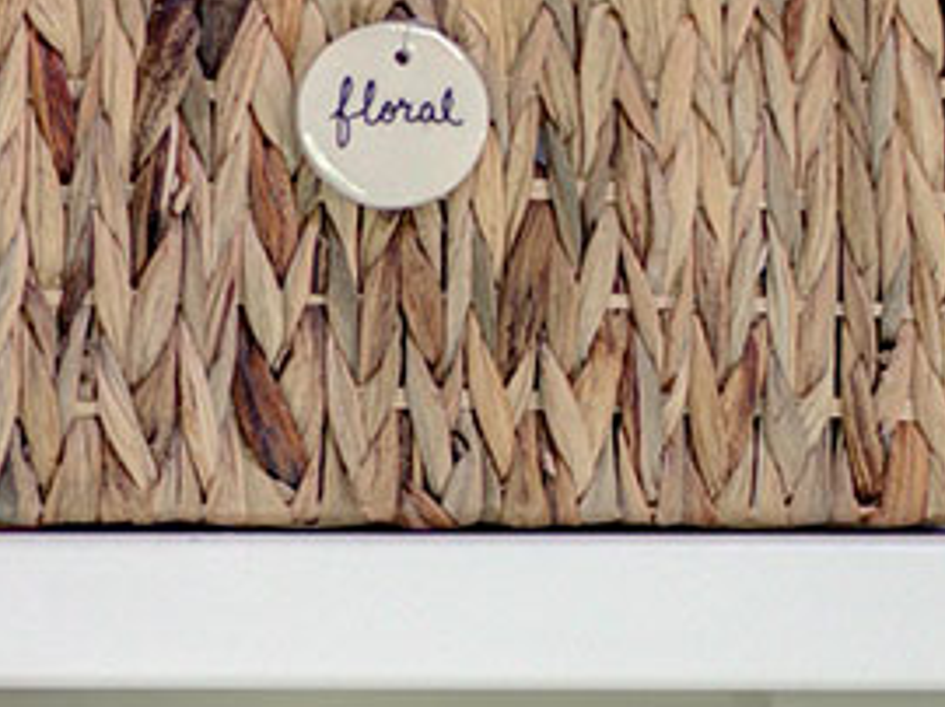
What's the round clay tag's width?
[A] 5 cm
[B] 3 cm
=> A
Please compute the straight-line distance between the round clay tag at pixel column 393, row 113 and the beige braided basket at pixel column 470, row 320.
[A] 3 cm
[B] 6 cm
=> B
